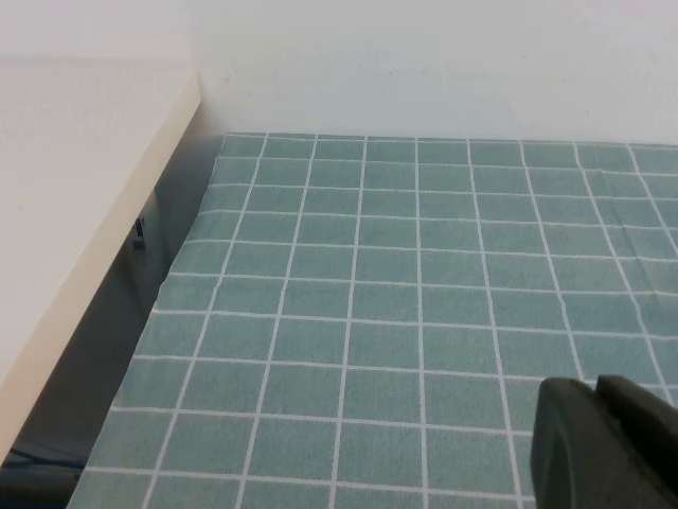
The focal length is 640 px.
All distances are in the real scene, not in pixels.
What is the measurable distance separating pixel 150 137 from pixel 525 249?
0.981ft

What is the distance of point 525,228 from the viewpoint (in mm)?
507

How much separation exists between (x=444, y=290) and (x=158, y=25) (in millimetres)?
351

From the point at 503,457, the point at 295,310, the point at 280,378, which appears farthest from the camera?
the point at 295,310

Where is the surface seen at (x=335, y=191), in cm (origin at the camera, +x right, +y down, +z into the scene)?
(-0.5, -6.0, 55.2)

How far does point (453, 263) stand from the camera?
47.6 centimetres

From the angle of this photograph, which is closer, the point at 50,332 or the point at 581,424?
the point at 581,424

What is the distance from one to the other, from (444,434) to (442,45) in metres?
0.35

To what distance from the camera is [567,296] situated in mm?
446

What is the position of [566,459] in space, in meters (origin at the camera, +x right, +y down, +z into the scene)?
(0.031, 0.028, 0.091)

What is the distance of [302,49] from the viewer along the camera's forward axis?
1.897ft

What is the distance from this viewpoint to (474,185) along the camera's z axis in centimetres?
55.6

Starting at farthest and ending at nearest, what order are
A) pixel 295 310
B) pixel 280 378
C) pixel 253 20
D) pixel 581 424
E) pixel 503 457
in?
pixel 253 20 → pixel 295 310 → pixel 280 378 → pixel 503 457 → pixel 581 424

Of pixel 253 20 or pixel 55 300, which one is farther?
pixel 253 20

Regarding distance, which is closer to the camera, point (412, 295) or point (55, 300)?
point (55, 300)

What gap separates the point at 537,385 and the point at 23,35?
53.6 centimetres

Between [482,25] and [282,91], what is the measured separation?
0.19 meters

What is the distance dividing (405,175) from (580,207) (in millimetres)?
147

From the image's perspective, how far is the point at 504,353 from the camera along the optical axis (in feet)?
1.34

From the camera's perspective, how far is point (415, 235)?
50.2 centimetres

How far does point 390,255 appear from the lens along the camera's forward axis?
0.48 metres

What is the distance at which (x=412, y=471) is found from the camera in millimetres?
345

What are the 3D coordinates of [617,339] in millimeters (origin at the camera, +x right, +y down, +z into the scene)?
(176, 50, 413)
